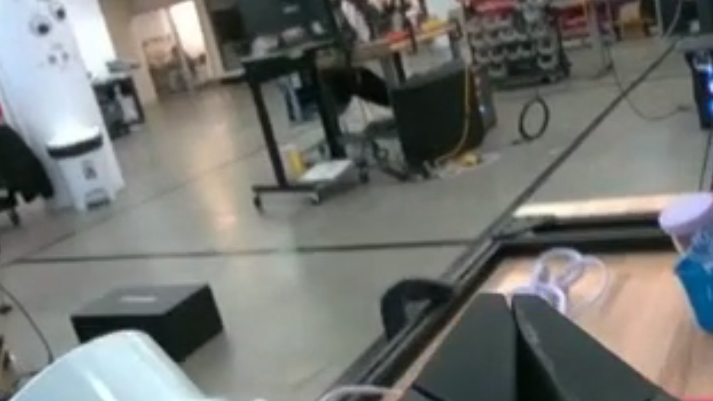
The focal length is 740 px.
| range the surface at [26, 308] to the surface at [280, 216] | 1.38 m. |
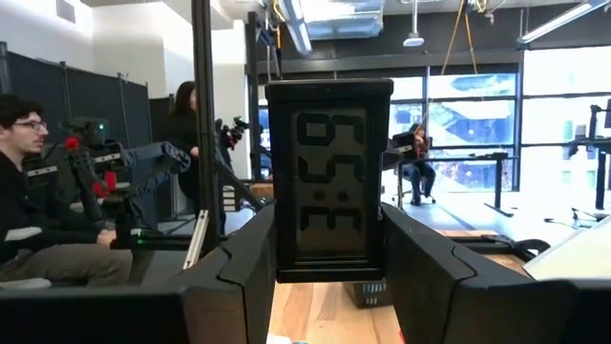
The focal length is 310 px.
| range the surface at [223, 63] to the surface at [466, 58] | 3.13 m. |
